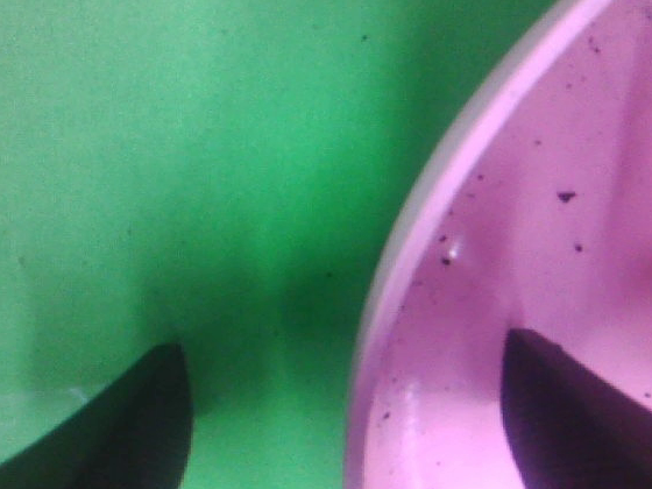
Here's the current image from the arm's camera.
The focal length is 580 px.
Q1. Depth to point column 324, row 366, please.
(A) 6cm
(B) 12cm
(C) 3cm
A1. (B) 12cm

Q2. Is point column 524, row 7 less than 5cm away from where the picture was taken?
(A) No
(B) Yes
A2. (A) No

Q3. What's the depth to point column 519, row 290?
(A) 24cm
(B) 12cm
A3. (B) 12cm

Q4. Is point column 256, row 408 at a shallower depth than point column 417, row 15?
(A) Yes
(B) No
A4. (B) No

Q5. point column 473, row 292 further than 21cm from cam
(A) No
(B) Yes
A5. (A) No

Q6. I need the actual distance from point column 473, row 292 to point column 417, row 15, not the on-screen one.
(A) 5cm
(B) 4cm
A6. (A) 5cm

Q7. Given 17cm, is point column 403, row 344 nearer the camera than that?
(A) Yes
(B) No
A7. (A) Yes

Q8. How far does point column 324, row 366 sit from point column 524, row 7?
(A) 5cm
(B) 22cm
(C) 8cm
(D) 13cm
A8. (C) 8cm

